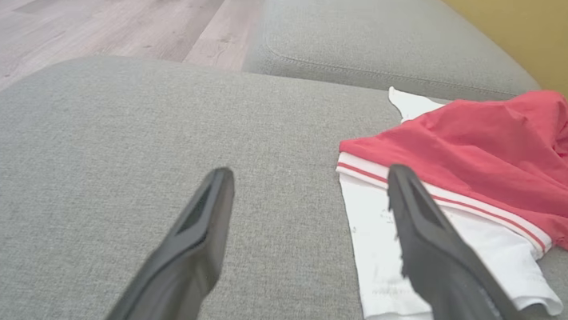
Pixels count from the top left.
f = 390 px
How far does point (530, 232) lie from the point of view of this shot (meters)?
About 0.255 m.
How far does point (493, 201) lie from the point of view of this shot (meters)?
About 0.282 m.
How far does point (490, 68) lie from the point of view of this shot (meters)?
About 0.686 m.
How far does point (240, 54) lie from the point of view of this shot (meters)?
About 1.489 m.
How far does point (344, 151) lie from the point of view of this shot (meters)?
About 0.306 m.
